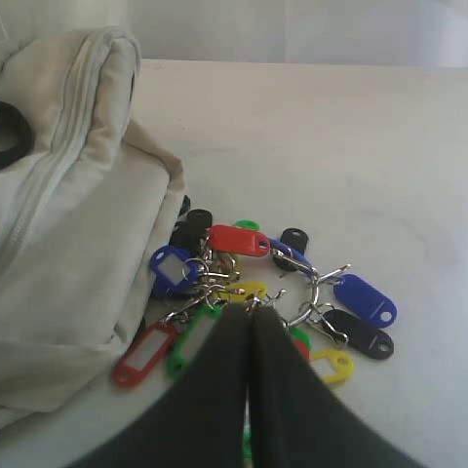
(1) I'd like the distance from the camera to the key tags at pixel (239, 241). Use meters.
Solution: 0.349 m.
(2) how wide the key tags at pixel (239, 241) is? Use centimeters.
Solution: 2.1 cm.
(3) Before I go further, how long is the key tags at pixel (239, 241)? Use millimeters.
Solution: 46 mm.
